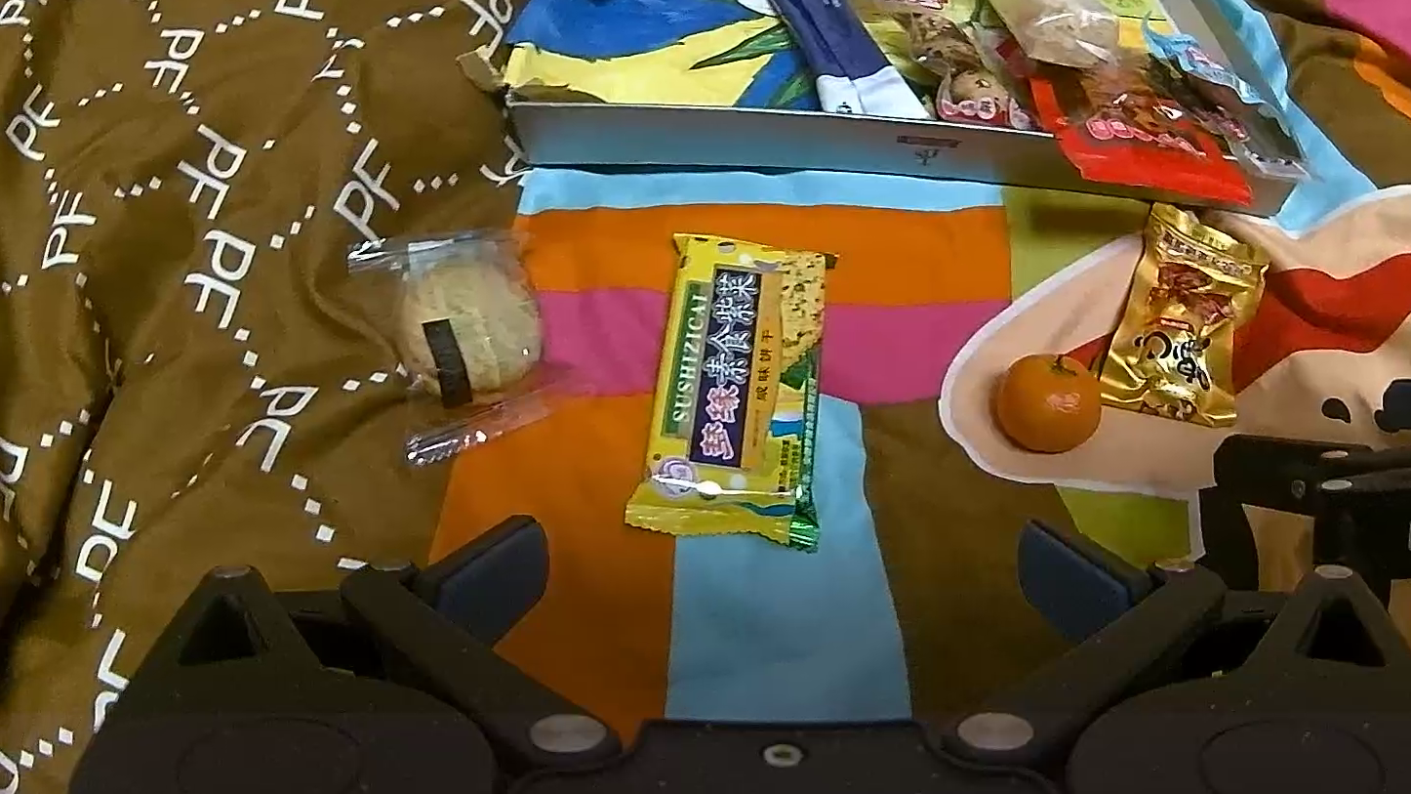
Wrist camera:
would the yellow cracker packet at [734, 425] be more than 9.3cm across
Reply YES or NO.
NO
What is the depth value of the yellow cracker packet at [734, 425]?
Roughly 8.8in.
